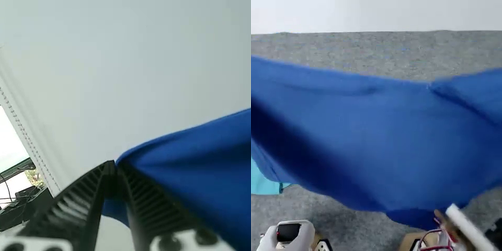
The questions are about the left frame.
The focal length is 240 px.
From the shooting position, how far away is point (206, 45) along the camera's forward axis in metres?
0.532

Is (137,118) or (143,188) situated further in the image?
(137,118)

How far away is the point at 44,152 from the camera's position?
1.992ft

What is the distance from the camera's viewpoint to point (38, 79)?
58.1 centimetres

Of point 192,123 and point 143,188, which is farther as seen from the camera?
point 192,123

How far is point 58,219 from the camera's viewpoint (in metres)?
0.087

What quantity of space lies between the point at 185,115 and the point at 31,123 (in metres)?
0.381

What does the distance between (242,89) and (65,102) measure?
419mm

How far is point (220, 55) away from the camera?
53.2cm

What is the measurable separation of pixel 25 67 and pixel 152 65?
30.8 cm

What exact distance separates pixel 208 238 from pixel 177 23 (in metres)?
0.536

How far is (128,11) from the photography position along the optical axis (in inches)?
21.37

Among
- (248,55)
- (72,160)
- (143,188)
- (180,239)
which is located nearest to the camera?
(180,239)

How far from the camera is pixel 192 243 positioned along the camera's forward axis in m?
0.072

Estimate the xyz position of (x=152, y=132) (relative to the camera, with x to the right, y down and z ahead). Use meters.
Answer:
(0.067, 0.016, 0.572)

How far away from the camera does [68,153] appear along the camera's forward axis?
1.978 feet

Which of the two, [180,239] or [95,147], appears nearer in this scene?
[180,239]

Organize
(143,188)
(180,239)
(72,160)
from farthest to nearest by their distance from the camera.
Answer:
(72,160) > (143,188) > (180,239)

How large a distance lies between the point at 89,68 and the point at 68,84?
0.064 meters

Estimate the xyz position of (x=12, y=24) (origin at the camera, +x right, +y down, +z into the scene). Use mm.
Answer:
(-270, -240, 571)

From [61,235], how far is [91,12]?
56.1 cm

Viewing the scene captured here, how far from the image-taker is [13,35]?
0.574 metres

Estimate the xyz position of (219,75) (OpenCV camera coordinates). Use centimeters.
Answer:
(21.5, -11.4, 53.8)
